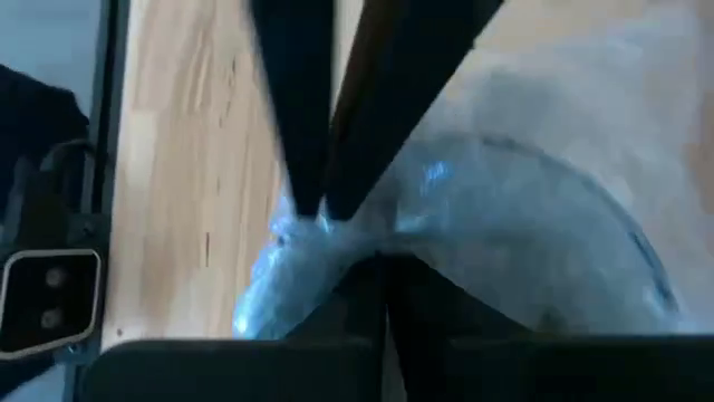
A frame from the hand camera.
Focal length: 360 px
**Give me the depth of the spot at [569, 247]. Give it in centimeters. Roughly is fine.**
11 centimetres.

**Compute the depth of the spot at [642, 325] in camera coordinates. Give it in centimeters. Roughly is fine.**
11 centimetres.

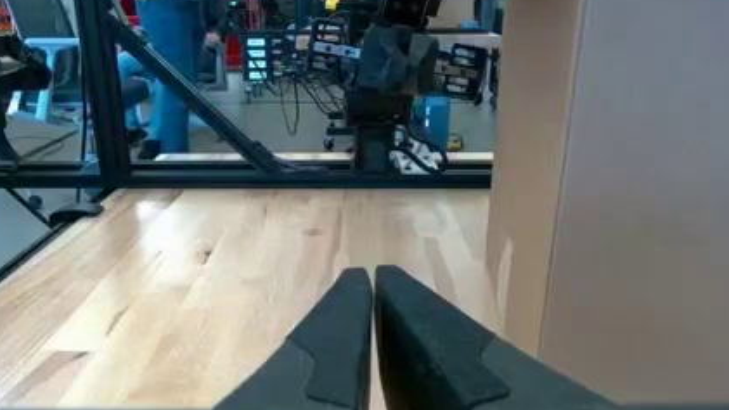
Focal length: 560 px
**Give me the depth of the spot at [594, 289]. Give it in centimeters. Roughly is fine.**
30 centimetres.

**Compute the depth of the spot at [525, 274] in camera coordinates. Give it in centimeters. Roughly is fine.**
36 centimetres.

